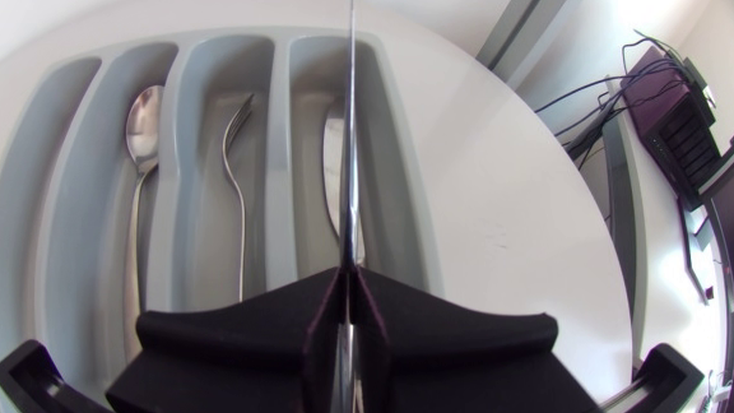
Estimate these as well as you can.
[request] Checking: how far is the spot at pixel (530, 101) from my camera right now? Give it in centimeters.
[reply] 78.2
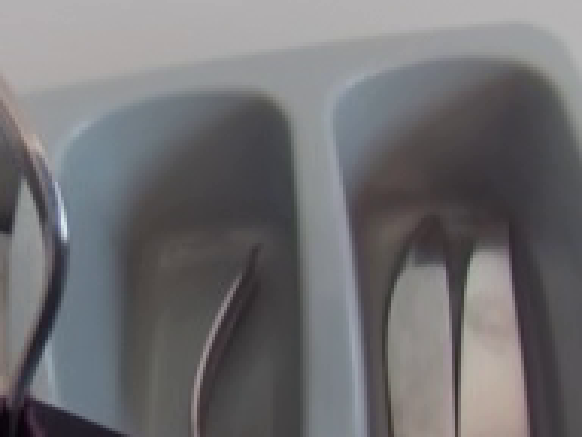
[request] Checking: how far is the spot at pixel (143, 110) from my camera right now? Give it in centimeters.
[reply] 16.3
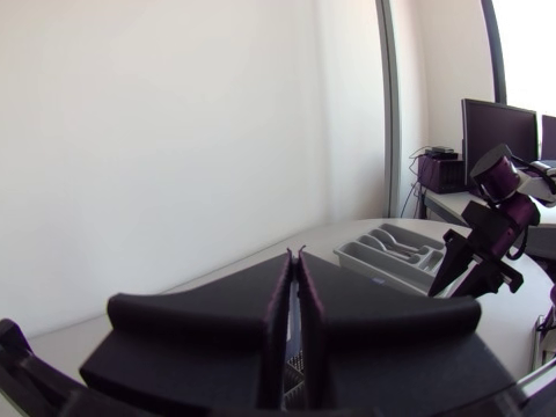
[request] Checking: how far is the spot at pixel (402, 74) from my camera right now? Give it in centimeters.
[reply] 154.1
